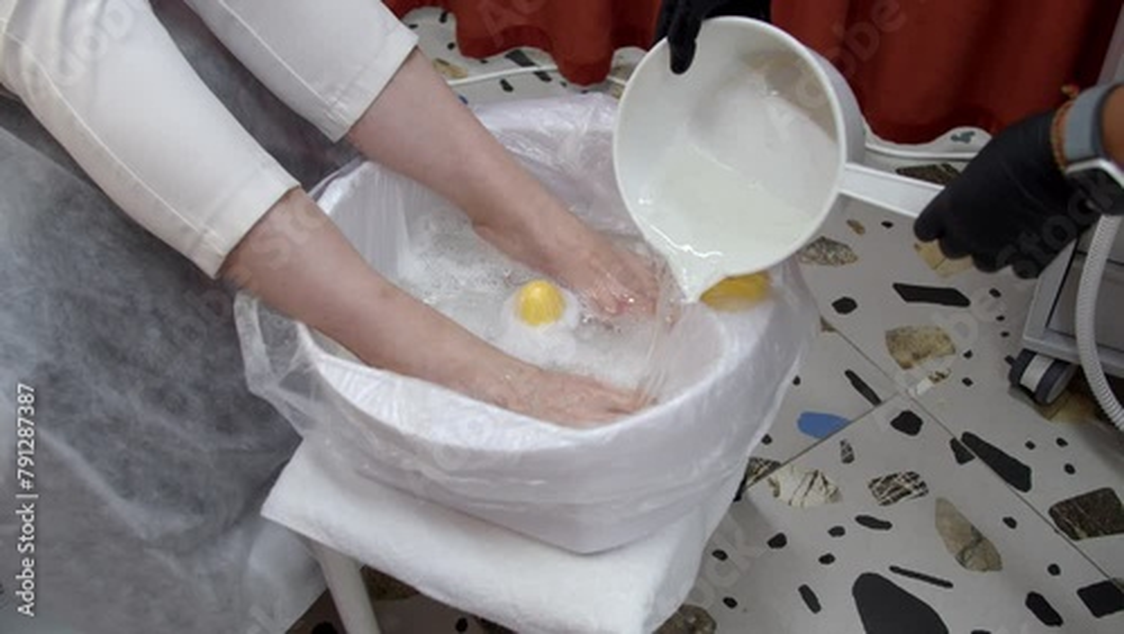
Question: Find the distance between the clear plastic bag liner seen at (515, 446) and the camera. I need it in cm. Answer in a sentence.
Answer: The depth of the clear plastic bag liner seen at (515, 446) is 133.1 centimetres.

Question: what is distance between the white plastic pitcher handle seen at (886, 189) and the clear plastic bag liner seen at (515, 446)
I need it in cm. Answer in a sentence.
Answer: Between the white plastic pitcher handle seen at (886, 189) and the clear plastic bag liner seen at (515, 446), the distance is 37.7 centimetres.

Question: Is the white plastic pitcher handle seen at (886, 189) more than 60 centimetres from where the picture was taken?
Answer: yes

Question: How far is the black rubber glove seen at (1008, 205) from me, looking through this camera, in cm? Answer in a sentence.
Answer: The black rubber glove seen at (1008, 205) has a depth from the camera of 131.2 centimetres.

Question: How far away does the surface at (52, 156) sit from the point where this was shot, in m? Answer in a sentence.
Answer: Measured from the camera, the surface at (52, 156) is 1.476 metres away.

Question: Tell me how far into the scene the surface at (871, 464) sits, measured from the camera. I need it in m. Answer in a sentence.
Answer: Measured from the camera, the surface at (871, 464) is 1.932 metres away.

